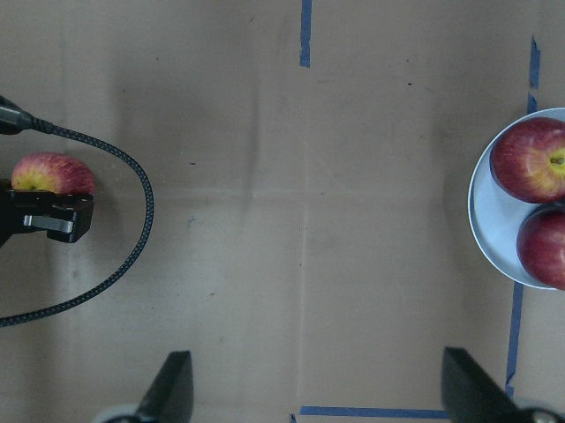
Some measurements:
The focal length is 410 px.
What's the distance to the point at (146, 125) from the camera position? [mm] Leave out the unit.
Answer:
427
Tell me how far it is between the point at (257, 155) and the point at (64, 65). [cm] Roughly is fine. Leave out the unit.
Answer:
22
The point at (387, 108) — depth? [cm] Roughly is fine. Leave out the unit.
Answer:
42
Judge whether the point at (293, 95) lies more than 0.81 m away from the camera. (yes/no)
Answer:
no
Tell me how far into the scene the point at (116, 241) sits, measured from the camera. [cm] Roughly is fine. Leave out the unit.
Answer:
44
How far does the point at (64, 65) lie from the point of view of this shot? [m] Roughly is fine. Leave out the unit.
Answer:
0.42
